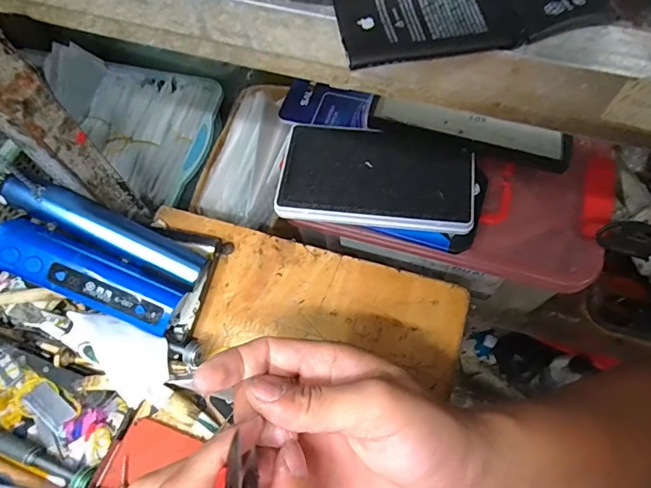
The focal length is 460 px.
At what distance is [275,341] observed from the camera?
0.258 metres

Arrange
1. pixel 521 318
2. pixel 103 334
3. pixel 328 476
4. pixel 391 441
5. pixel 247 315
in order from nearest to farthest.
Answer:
pixel 391 441
pixel 328 476
pixel 103 334
pixel 247 315
pixel 521 318

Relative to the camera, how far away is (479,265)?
1.331 feet

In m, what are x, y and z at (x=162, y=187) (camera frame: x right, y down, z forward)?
(-0.187, -0.066, 0.540)

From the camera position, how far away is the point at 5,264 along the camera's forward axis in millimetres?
328

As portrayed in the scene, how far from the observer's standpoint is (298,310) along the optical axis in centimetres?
36.9

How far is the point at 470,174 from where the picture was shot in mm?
415

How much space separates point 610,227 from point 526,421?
219mm

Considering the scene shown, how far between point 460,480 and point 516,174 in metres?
0.328

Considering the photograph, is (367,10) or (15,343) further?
(15,343)

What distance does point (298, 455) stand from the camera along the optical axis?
0.218 metres

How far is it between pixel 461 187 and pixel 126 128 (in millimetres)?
417

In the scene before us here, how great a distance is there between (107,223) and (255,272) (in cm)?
11.9

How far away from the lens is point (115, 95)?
593mm

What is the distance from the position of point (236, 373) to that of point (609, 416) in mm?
224

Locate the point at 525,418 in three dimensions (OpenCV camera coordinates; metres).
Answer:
(0.112, 0.098, 0.250)

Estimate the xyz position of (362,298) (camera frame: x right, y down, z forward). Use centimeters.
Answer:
(3.0, 4.5, 37.0)

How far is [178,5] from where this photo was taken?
0.205m

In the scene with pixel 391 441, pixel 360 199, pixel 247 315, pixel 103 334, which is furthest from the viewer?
pixel 360 199

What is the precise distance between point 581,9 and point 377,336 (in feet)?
0.831

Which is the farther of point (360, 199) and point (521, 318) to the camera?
point (521, 318)

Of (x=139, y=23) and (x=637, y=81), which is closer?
(x=637, y=81)

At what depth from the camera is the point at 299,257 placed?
1.274 feet
